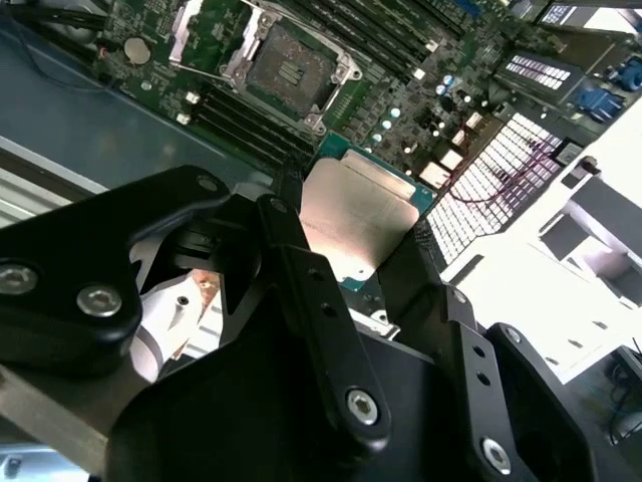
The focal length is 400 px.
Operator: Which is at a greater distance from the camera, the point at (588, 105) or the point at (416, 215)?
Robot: point at (588, 105)
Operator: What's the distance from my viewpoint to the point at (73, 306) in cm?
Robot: 6.0
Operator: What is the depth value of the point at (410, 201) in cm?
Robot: 14.0
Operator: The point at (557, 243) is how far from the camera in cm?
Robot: 41.1
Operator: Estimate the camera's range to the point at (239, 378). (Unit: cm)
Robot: 6.6
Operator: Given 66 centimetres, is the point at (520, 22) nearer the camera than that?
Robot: Yes
